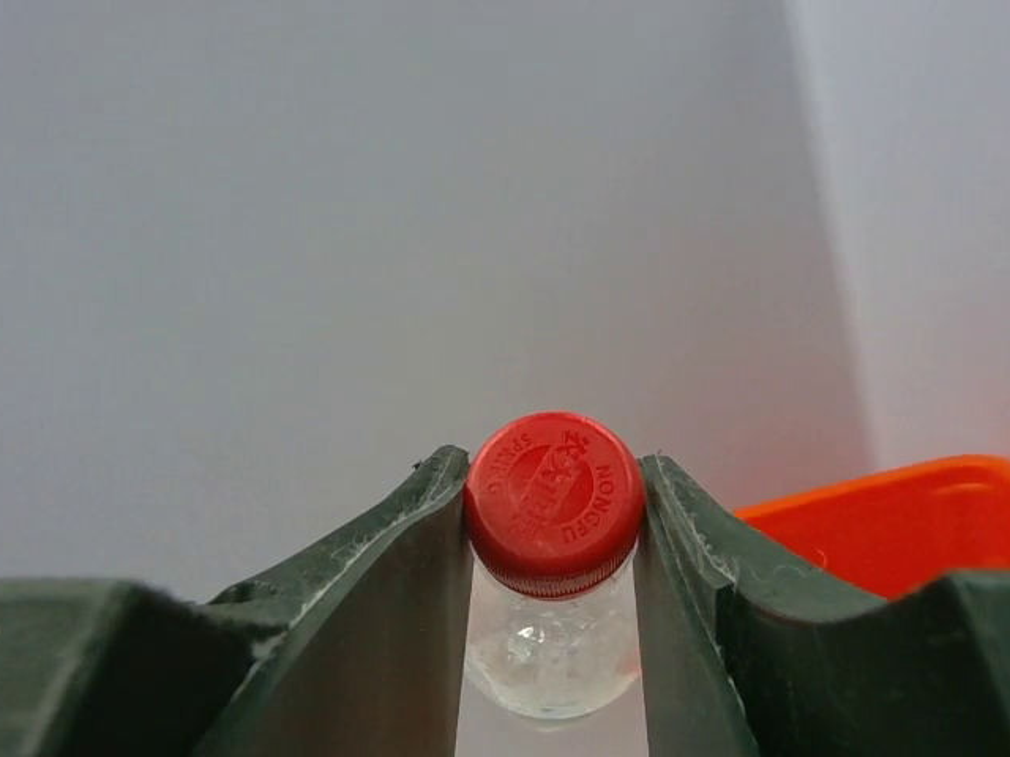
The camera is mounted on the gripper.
**If I pad the canvas so the orange bin at pixel column 908, row 524 ends up centred, which side needs the extra padding, left or right?**
right

**Once the photo is flipped left to right, which side of the frame holds the orange bin at pixel column 908, row 524, left or right?**
left

